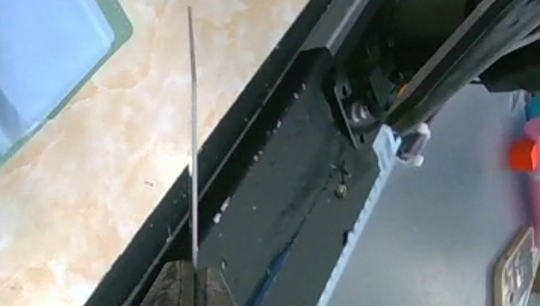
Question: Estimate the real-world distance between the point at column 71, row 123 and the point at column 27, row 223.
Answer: 4.4 cm

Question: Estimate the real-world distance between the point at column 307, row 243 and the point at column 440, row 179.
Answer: 24.1 cm

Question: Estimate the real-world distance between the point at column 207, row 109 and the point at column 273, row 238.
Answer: 9.1 cm

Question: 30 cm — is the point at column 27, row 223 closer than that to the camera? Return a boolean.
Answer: true

